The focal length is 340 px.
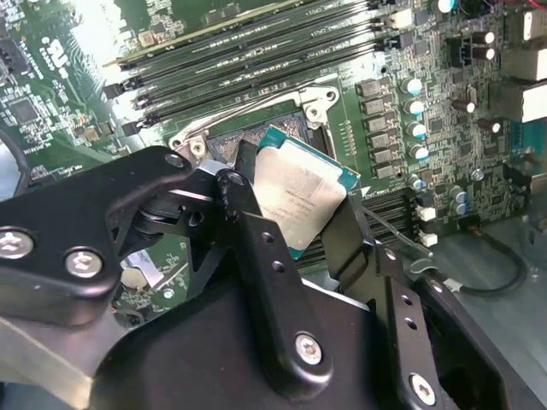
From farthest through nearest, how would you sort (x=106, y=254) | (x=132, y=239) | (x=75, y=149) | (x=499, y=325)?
1. (x=75, y=149)
2. (x=499, y=325)
3. (x=132, y=239)
4. (x=106, y=254)

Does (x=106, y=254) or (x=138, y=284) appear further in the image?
(x=138, y=284)

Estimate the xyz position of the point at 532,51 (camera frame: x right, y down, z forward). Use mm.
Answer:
(130, -76, 167)

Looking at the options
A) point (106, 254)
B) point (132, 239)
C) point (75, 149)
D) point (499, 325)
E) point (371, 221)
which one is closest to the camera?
point (106, 254)

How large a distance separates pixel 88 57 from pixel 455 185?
9.30 inches

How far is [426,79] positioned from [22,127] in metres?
0.24

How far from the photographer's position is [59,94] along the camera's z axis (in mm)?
188

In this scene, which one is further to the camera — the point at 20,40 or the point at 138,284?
the point at 138,284

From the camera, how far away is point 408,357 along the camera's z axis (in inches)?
2.87

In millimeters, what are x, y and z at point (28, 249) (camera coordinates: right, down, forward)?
(-42, 8, 58)

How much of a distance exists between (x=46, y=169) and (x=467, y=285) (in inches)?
10.47

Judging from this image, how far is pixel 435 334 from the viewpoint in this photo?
0.10m

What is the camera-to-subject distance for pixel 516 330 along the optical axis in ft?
0.55

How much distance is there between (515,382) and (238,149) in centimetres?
11.4

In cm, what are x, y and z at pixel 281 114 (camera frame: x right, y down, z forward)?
(0.5, -5.2, 19.8)

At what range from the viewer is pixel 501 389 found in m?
0.08

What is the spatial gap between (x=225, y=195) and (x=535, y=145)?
0.667 ft

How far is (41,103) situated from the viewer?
19.0 cm

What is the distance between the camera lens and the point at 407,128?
20.5 cm

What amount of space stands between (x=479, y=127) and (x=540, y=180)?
0.05 m

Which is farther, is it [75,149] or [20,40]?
[75,149]

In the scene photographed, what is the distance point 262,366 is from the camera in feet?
0.20

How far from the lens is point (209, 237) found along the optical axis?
109 millimetres
